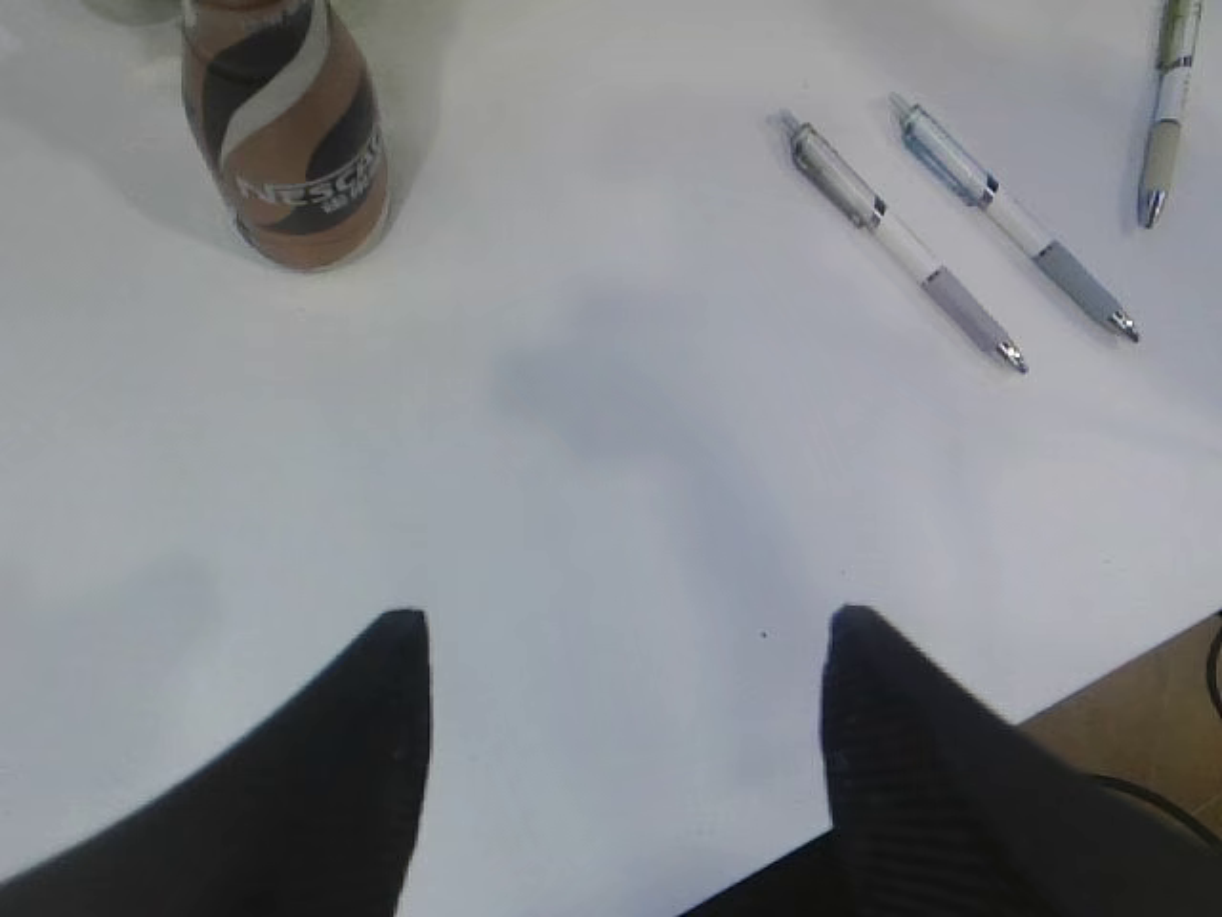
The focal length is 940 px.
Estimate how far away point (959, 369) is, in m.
0.390
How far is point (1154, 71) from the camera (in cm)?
44.9
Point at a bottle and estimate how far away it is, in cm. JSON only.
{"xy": [277, 90], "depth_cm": 26.0}
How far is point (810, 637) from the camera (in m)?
0.350
